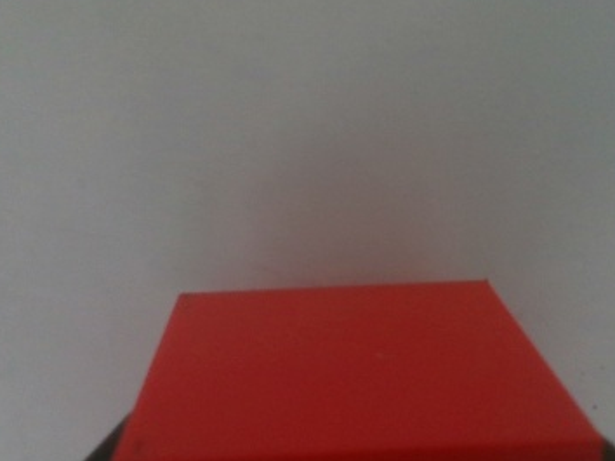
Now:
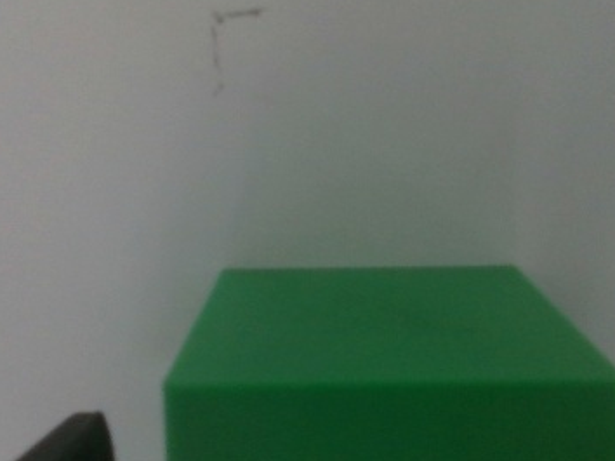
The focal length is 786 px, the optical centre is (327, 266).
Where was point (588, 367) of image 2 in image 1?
moved
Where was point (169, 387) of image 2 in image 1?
moved
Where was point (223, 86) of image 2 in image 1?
out of view
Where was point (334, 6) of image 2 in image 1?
out of view
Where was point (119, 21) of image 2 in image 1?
out of view
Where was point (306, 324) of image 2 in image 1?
moved
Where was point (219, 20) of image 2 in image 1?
out of view
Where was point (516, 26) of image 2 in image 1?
out of view
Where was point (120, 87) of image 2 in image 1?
out of view
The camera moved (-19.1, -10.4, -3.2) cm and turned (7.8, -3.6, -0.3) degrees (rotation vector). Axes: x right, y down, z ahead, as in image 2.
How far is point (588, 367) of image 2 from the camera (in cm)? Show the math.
Match in image 1: it moved, so can't triangulate
Estimated depth: about 10.3 cm
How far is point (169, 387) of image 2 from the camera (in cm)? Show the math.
Match in image 1: it moved, so can't triangulate
Estimated depth: about 9.7 cm
